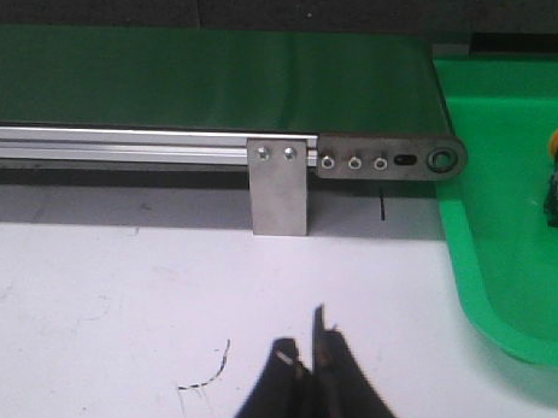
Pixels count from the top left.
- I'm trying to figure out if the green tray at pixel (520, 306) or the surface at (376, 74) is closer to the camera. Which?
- I'd say the green tray at pixel (520, 306).
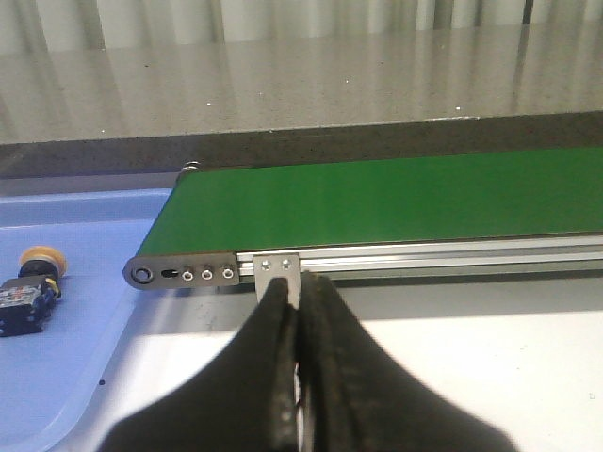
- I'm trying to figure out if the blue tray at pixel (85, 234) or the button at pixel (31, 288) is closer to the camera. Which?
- I'd say the button.
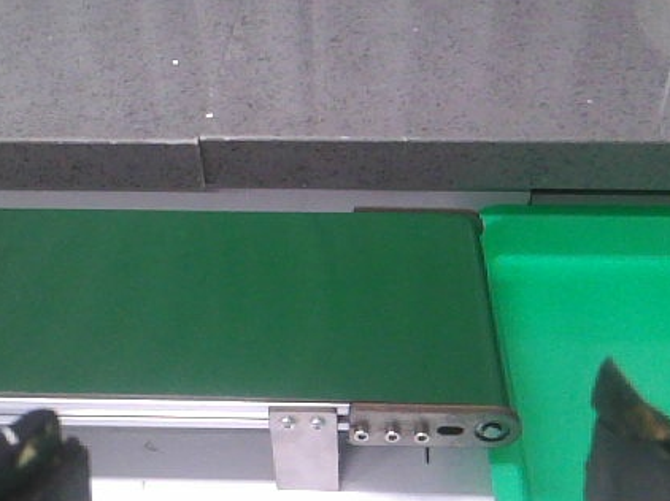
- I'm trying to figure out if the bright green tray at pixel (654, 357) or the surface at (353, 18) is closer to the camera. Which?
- I'd say the bright green tray at pixel (654, 357).
